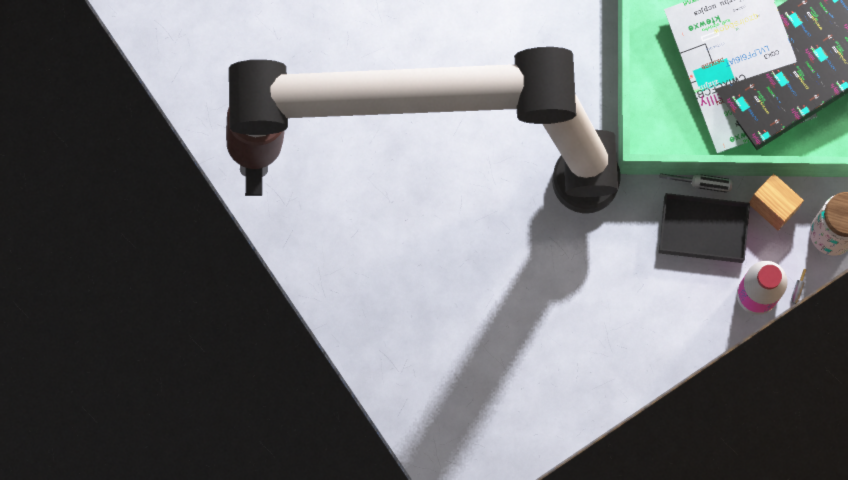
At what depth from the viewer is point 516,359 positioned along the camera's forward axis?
11.168ft

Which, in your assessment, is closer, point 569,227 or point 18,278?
point 569,227

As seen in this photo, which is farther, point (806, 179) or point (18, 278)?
point (18, 278)

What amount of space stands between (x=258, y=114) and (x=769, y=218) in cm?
78.2

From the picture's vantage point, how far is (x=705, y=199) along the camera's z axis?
11.249 feet

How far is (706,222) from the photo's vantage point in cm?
344.0

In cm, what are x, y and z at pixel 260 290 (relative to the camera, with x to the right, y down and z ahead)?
(-25.5, 7.9, 406.9)

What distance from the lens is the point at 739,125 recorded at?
3.441m

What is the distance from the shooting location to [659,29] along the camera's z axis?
349.5cm

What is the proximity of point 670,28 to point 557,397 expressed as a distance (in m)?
0.523

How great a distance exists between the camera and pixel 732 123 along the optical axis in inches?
135.61

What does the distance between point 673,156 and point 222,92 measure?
0.606 meters

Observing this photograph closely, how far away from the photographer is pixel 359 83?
2990 mm

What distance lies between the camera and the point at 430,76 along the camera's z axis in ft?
9.770

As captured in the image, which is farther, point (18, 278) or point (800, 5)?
point (18, 278)

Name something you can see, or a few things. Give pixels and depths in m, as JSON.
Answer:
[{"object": "bottle", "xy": [762, 287], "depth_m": 3.315}, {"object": "book", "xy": [727, 54], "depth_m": 3.450}]

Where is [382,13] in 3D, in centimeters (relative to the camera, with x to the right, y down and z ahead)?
(-5.6, -30.4, 350.1)

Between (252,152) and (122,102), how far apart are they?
1.050 m
